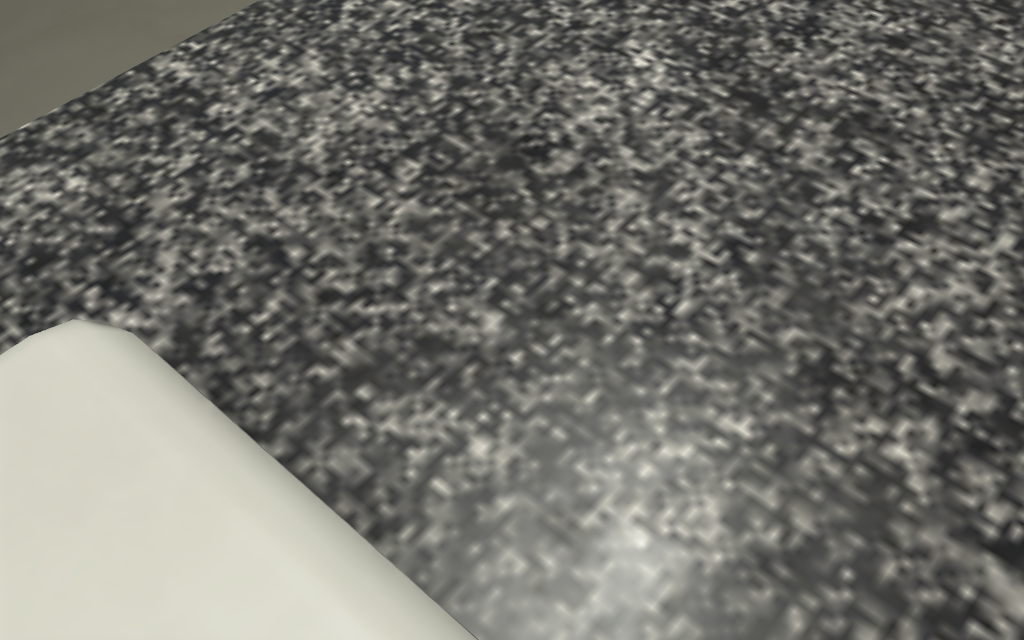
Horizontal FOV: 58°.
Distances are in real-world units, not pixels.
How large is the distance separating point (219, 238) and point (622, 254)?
239 millimetres

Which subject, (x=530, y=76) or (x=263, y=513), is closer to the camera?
(x=263, y=513)

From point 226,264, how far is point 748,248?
30.1 centimetres

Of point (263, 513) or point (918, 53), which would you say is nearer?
point (263, 513)

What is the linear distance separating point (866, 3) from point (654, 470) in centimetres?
44.2

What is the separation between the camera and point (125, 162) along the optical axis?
0.60 metres

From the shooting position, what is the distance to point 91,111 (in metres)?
0.64

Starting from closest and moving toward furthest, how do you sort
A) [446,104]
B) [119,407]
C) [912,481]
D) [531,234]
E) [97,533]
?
[97,533], [119,407], [912,481], [531,234], [446,104]

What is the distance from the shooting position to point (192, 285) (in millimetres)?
523

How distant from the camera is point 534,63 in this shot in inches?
25.63

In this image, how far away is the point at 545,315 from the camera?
0.50 metres

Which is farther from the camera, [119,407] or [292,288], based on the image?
[292,288]

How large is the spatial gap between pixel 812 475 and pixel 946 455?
65mm

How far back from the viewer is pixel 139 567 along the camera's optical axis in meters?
0.32

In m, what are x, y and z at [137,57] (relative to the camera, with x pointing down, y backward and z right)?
(-0.667, -2.331, -0.951)

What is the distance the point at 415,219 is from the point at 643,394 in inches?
7.16

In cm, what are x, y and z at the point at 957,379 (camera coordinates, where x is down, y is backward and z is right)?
(3.0, -45.8, 22.2)

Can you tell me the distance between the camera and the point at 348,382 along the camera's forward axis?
47.3 cm

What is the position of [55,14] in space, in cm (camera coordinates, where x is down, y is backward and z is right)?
(-82.7, -248.4, -123.5)

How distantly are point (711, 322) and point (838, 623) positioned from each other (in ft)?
0.55

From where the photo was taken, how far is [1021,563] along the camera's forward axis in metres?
0.40

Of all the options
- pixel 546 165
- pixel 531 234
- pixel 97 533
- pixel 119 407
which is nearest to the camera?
pixel 97 533

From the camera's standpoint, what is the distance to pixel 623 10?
691 millimetres
